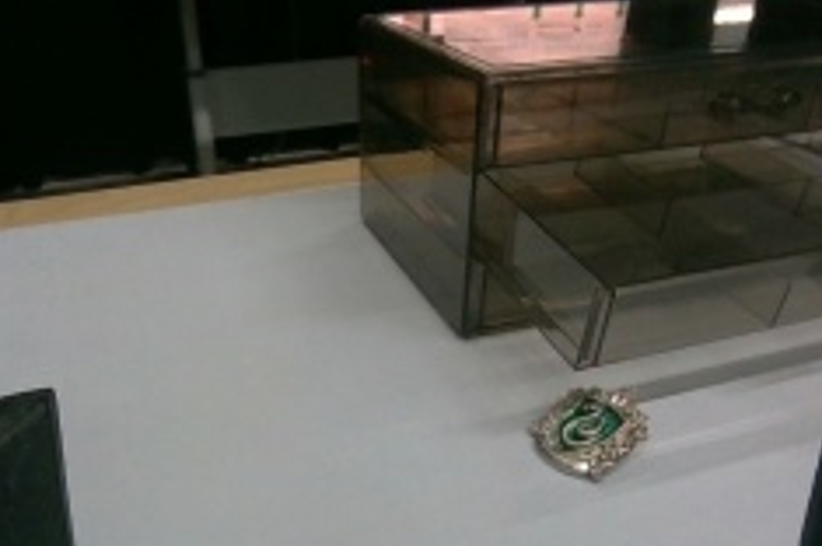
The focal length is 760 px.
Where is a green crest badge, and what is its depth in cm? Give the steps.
Location: (592, 428)
Endpoints: (552, 465), (627, 397)
Span in the image = √((627 - 552)² + (465 - 397)²) = 101 px
Physical span ≈ 3.6 cm
Depth = focal length · physical span / span in the image = 760 · 3.6 / 101 = 27.1 cm
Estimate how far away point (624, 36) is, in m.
0.346
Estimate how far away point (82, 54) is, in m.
1.710
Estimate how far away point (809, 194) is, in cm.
32.3
